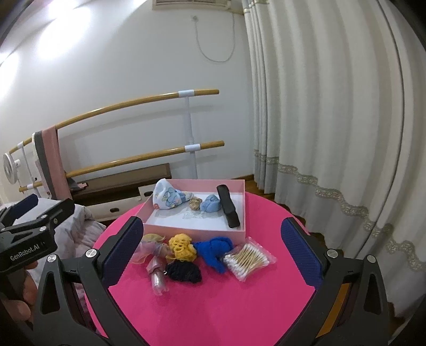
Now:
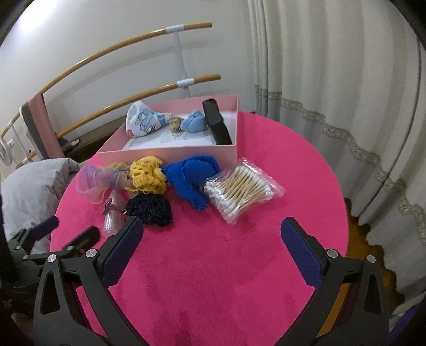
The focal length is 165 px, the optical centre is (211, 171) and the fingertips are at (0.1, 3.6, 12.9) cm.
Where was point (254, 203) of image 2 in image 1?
[257, 268]
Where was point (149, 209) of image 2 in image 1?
[186, 272]
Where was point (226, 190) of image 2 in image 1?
[238, 261]
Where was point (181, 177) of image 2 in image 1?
[209, 253]
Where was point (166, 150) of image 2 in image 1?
[194, 230]
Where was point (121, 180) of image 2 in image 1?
[162, 250]
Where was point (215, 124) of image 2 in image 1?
[229, 213]
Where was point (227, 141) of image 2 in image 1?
[237, 223]
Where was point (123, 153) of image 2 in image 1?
[158, 227]
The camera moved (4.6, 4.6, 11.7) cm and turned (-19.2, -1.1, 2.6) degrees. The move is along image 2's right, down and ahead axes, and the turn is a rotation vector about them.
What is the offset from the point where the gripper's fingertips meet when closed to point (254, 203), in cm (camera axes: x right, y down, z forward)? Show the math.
Same point in image 1: (257, 268)
Lens distortion: too large to triangulate
Depth by eye ≈ 19.7 cm
Right of the camera ≈ 5.4 cm
Down from the camera ≈ 4.0 cm
From the fingertips = (right, down, depth) − fingertips = (5.4, 4.0, 19.7) − (0.1, 3.6, 12.9) = (5.3, 0.4, 6.8) cm
Between the fingers? no
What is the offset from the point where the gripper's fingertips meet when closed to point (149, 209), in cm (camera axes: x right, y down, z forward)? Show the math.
Same point in image 1: (186, 272)
Lens distortion: large, but it mostly cancels out here
Without the rotation = (186, 272) rotated by (19.2, 1.1, -2.6) degrees = (195, 208)
Parallax in x = 195 − 149 = 46 px
Pixels from centre = 195 − 211 = -16 px
Depth = (focal length × move right − pixels from centre × move ahead) ÷ parallax = (165 × 4.6 − (-16) × 11.7) ÷ 46 = (759 − (-187.2)) ÷ 46 = 946.2 ÷ 46 = 20.6 cm
Right of the camera ≈ -8.2 cm
Down from the camera ≈ 5.2 cm
From the fingertips = (right, down, depth) − fingertips = (-8.2, 5.2, 20.6) − (0.1, 3.6, 12.9) = (-8.3, 1.6, 7.7) cm
Between the fingers? no
